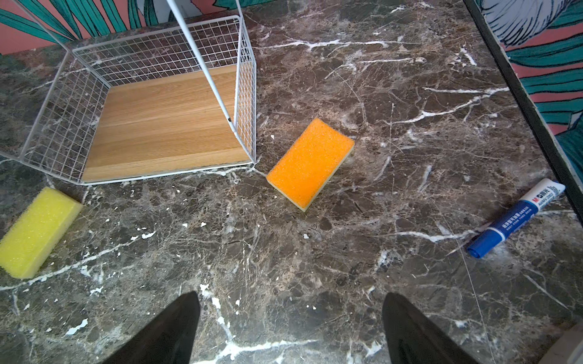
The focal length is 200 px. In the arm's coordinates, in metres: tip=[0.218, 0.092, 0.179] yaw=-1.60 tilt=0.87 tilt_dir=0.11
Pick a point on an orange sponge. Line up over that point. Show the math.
Orange sponge: at (310, 164)
Spot straight below the gripper: (309, 288)
Gap right in the image ≈ 0.010 m
Gap up in the image ≈ 0.147 m
Image right, in the arm's axes = (cos(yaw), sin(yaw)) = (cos(-1.60), sin(-1.60)) = (-0.029, -1.000)
Image up, in the arm's axes = (-sin(yaw), cos(yaw)) = (1.000, -0.029)
Move = gap right × image right + gap up × image up = 0.010 × (-0.029, -1.000) + 0.147 × (1.000, -0.029) = (0.147, -0.014) m
Goal = tip + move = (0.218, 0.092) + (0.147, -0.014) = (0.365, 0.078) m
Distance to move = √(0.147² + (-0.014)²) = 0.148 m
Lined up before the move (within 0.02 m)? 0.148 ≥ 0.02, so no
